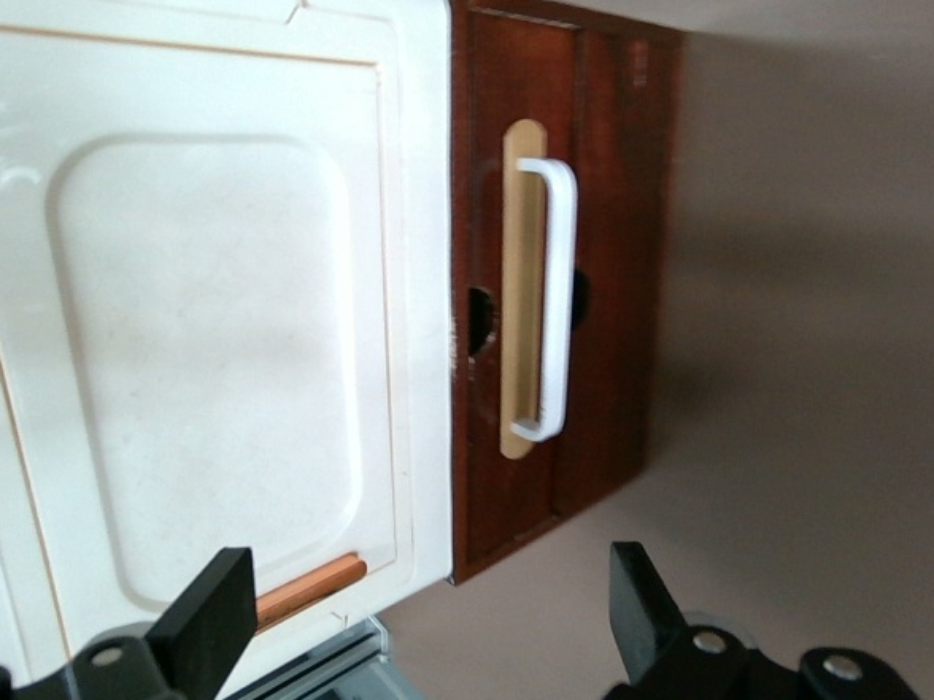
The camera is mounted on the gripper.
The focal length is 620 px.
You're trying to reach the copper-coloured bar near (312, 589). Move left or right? left
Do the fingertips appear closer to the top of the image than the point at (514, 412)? no
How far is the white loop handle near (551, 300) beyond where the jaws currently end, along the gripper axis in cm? 18.9 cm
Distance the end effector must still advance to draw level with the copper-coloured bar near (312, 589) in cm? 14.5 cm
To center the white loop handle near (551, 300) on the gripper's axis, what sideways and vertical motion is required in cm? right 5.7 cm and up 3.7 cm
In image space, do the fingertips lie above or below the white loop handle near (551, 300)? below
